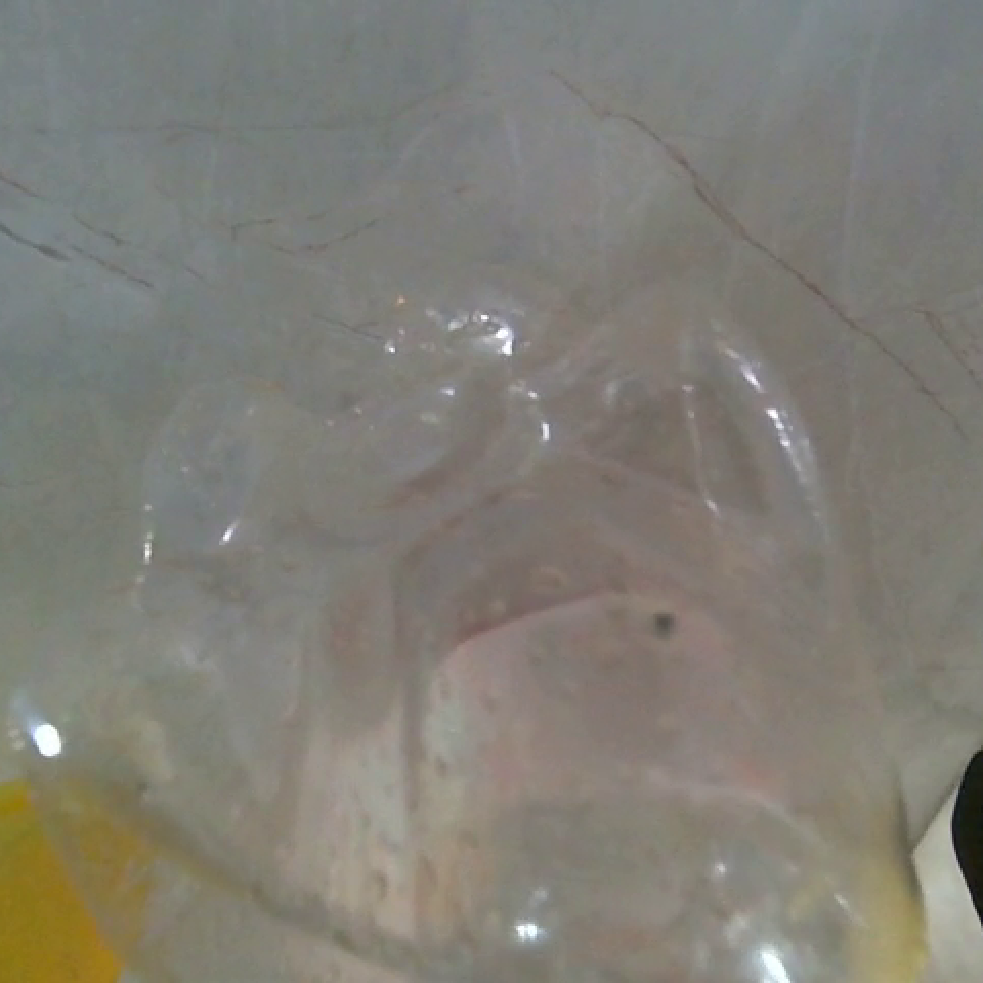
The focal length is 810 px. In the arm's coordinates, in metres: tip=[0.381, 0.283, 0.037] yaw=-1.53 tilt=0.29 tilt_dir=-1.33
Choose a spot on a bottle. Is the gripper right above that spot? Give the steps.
Bottle: at (517, 678)
Where the gripper would land: (529, 727)
Error right in the picture ≈ -0.001 m
Error up in the picture ≈ 0.006 m
Picture right, in the arm's axes = (cos(yaw), sin(yaw)) = (cos(-1.53), sin(-1.53)) = (0.041, -0.999)
Picture up, in the arm's axes = (-sin(yaw), cos(yaw)) = (0.999, 0.041)
Move = error right × picture right + error up × picture up = -0.001 × (0.041, -0.999) + 0.006 × (0.999, 0.041) = (0.006, 0.001) m
Goal = tip + move = (0.381, 0.283) + (0.006, 0.001) = (0.387, 0.284) m
Length of the move = √(0.006² + 0.001²) = 0.006 m
Lined up (within 0.02 m)? 0.006 < 0.02, so yes
